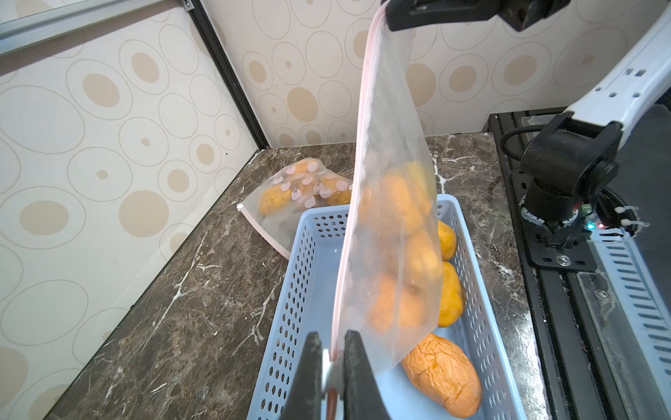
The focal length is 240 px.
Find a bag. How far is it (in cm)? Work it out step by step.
Pixel: (304, 187)
Edges: (260, 234), (329, 170)
Apparent span = sqrt((329 - 260)^2 + (234 - 170)^2) = 94 px
Actual span: about 20.0 cm
Distance from the camera = focal length * actual span / apparent span = 240 * 20.0 / 94 = 51.1 cm
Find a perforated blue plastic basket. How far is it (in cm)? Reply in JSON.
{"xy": [304, 312], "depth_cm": 37.4}
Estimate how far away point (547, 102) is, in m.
0.550
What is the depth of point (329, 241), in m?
0.460
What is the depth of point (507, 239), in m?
0.378
